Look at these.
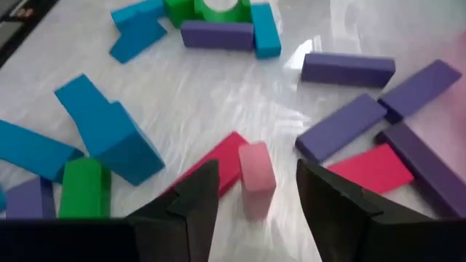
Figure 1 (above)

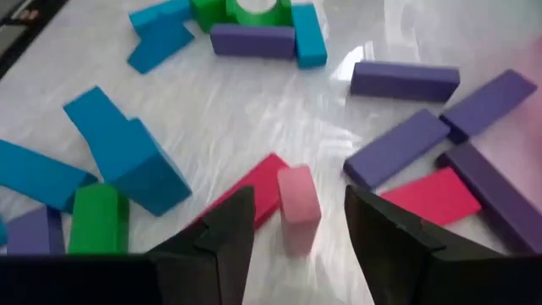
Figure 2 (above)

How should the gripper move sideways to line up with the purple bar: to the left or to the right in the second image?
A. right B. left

A

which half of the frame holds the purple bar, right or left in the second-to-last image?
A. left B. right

B

